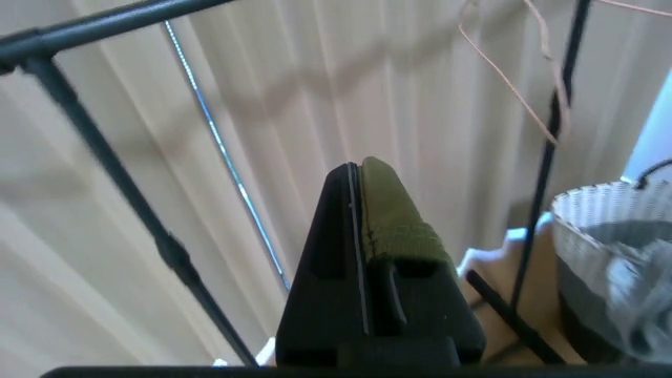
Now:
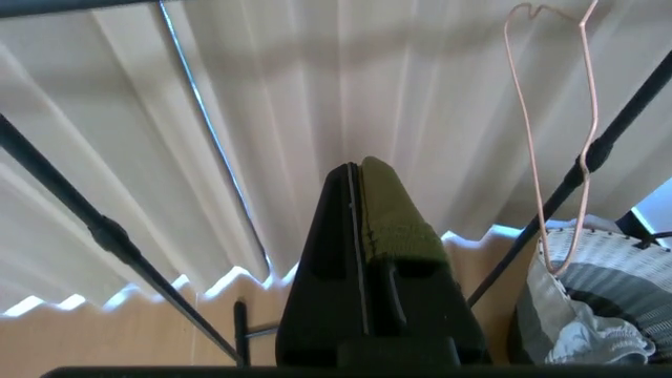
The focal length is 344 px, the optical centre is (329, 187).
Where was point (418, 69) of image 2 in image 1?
[398, 80]
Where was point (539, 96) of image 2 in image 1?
[501, 84]
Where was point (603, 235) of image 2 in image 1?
[604, 187]
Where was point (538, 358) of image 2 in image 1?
[601, 325]
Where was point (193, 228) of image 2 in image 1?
[223, 293]
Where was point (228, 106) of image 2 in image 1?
[246, 145]
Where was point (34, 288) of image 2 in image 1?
out of view
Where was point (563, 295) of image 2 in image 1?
[595, 244]
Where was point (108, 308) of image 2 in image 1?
out of view
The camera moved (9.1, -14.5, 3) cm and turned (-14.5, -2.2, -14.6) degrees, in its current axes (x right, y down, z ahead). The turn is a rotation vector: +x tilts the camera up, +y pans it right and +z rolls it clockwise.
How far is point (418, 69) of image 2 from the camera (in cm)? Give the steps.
Match in image 1: (398, 80)
Lens distortion: small
Corrected for the turn = (398, 80) rotated by (14.5, 2.2, 14.6) degrees = (461, 0)
Parallax in y = 0 - 69 = -69 px
Pixels from centre = 0 - 187 = -187 px
Depth = (focal length * move down - pixels from centre * move ahead) / parallax = (344 * (-14.5) - (-187) * 3) / (-69) = (-4988 - (-561)) / (-69) = -4427 / (-69) = 64.2 cm
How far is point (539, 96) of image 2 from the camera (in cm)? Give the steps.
Match in image 1: (501, 84)
Lens distortion: small
Corrected for the turn = (501, 84) rotated by (14.5, 2.2, 14.6) degrees = (571, 34)
Parallax in y = 34 - 96 = -62 px
Pixels from centre = 34 - 187 = -153 px
Depth = (focal length * move down - pixels from centre * move ahead) / parallax = (344 * (-14.5) - (-153) * 3) / (-62) = (-4988 - (-459)) / (-62) = -4529 / (-62) = 73.0 cm
